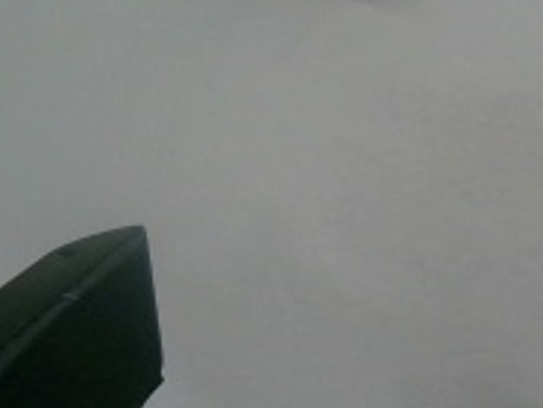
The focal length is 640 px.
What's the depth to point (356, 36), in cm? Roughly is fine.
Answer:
21
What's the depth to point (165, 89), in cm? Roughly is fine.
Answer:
22
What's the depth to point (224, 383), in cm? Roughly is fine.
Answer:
16
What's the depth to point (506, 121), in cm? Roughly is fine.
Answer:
18
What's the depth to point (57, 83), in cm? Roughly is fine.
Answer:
23
